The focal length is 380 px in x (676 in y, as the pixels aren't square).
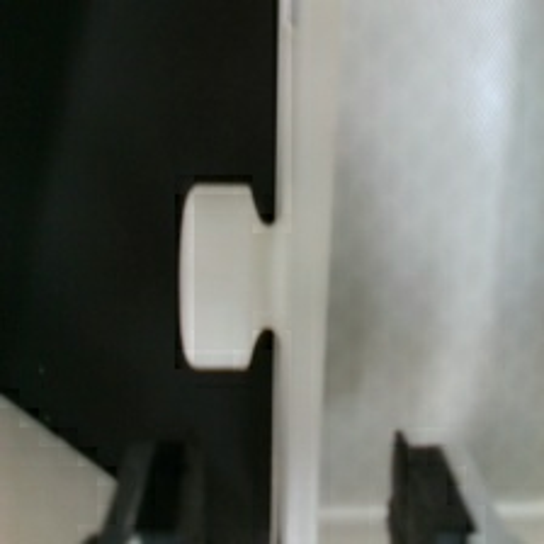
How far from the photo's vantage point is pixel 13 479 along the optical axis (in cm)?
9.1

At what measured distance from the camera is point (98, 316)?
96mm

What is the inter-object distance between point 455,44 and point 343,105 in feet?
0.080

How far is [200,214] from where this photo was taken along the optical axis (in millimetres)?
68

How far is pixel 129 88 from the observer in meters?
0.085

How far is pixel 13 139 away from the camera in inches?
3.38

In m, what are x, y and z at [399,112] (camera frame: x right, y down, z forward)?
(0.027, -0.019, 0.085)

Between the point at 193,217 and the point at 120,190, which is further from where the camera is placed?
the point at 120,190

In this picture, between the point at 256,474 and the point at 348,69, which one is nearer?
the point at 348,69

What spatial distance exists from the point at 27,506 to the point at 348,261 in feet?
0.271

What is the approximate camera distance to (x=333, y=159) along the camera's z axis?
0.291 feet

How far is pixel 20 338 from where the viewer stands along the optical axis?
0.096 m

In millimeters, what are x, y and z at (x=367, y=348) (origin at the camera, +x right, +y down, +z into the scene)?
(24, 12, 99)

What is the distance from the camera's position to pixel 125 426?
0.336 feet

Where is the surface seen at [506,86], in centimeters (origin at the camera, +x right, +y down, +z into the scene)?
(5.1, -2.3, 8.5)

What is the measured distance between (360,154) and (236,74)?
0.098 ft

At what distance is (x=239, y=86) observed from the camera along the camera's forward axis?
86 mm

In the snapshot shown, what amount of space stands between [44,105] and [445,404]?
106 millimetres

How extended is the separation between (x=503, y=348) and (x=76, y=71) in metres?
0.109

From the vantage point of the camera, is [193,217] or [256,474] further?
[256,474]

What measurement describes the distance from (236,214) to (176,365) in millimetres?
41
